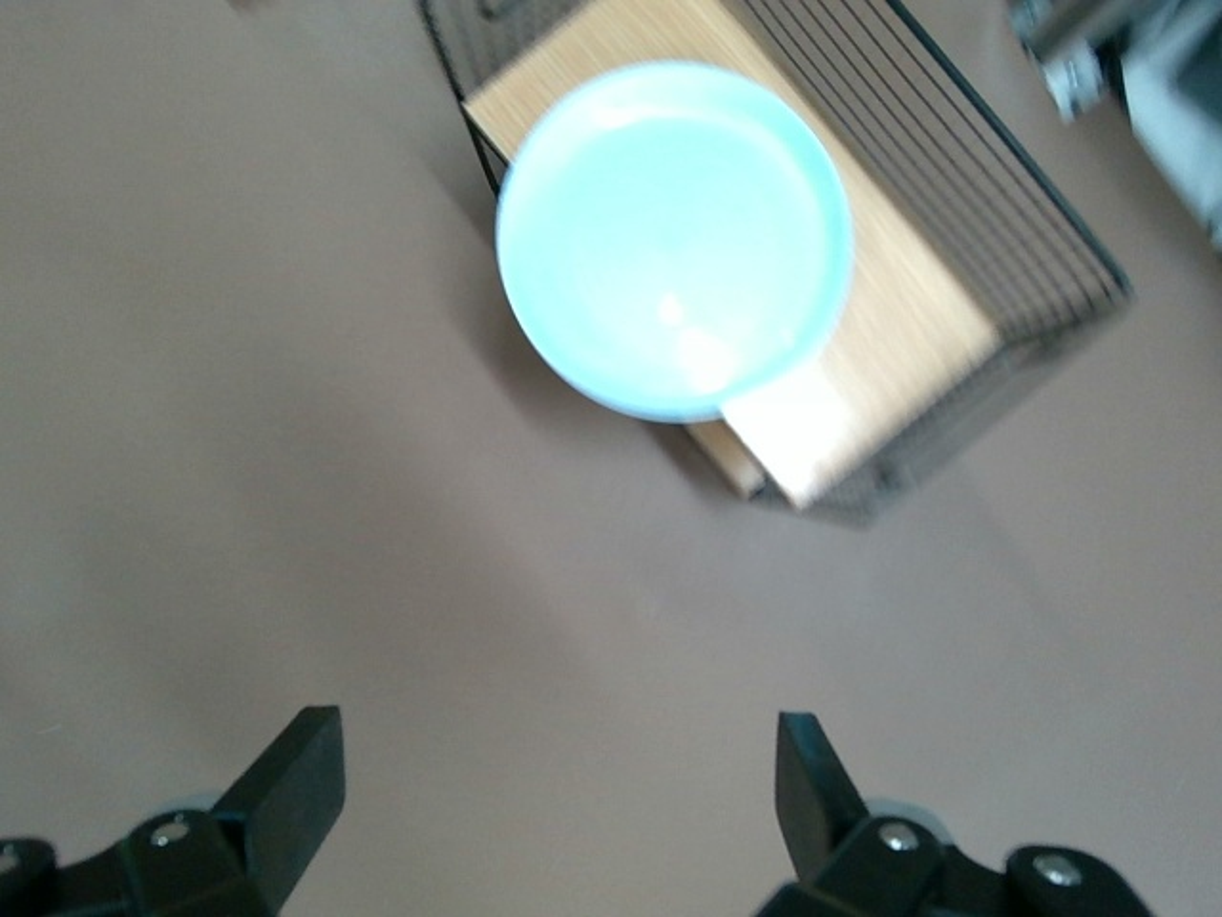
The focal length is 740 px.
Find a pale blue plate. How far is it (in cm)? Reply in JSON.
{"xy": [673, 239], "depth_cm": 39.0}
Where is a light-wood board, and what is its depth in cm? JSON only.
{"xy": [917, 287], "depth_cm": 41.2}
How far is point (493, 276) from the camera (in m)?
0.560
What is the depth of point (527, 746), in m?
0.556
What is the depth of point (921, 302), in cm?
41.2
